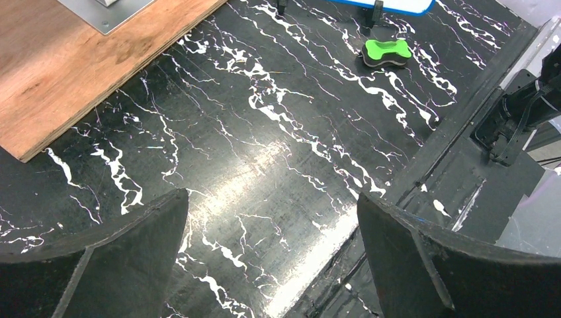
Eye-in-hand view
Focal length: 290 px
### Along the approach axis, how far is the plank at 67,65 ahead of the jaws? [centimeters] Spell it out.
twenty-two centimetres

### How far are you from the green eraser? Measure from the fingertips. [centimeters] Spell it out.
thirty-seven centimetres

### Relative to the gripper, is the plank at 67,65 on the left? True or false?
true

